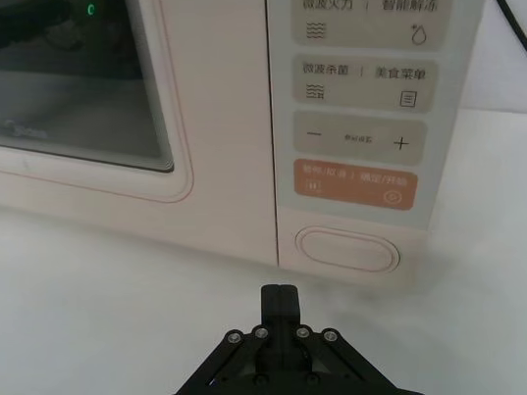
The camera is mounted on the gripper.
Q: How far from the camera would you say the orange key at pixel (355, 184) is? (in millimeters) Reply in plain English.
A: The orange key at pixel (355, 184) sits 191 mm from the camera.
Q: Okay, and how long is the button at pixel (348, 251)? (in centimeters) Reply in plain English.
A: The actual length of the button at pixel (348, 251) is close to 5.6 cm.
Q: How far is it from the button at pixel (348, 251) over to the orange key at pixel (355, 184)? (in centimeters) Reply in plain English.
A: The distance separating the button at pixel (348, 251) and the orange key at pixel (355, 184) is roughly 4.7 cm.
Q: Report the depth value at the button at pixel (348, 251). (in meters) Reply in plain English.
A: Measured from the camera, the button at pixel (348, 251) is 0.217 m away.
